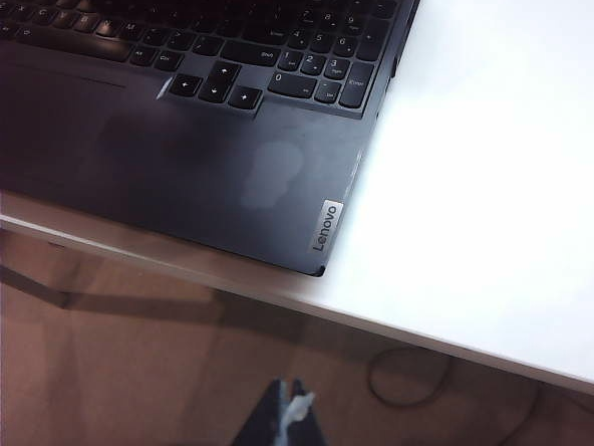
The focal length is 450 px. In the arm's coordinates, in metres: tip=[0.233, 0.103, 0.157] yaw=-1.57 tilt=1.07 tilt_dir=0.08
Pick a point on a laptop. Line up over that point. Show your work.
Laptop: pixel (191, 101)
Spot straight below the gripper: (347, 426)
Gap right in the image ≈ -0.095 m
Gap up in the image ≈ 0.179 m
Image right, in the arm's axes = (cos(yaw), sin(yaw)) = (cos(-1.57), sin(-1.57)) = (0.001, -1.000)
Image up, in the arm's axes = (-sin(yaw), cos(yaw)) = (1.000, 0.001)
Move = gap right * image right + gap up * image up = -0.095 * (0.001, -1.000) + 0.179 * (1.000, 0.001) = (0.179, 0.095) m
New position = tip + move = (0.233, 0.103) + (0.179, 0.095) = (0.412, 0.198) m
Distance to move = sqrt(0.179^2 + 0.095^2) = 0.203 m
Lined up before moving (within 0.02 m)? 0.203 >= 0.02, so no
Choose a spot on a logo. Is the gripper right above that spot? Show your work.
Logo: pixel (331, 210)
Spot straight below the gripper: (347, 426)
Gap right in the image ≈ -0.007 m
Gap up in the image ≈ 0.100 m
Image right, in the arm's axes = (cos(yaw), sin(yaw)) = (cos(-1.57), sin(-1.57)) = (0.001, -1.000)
Image up, in the arm's axes = (-sin(yaw), cos(yaw)) = (1.000, 0.001)
Move = gap right * image right + gap up * image up = -0.007 * (0.001, -1.000) + 0.100 * (1.000, 0.001) = (0.100, 0.007) m
New position = tip + move = (0.233, 0.103) + (0.100, 0.007) = (0.333, 0.110) m
Distance to move = sqrt(0.100^2 + 0.007^2) = 0.100 m
Lined up (within 0.02 m)? 0.100 >= 0.02, so no
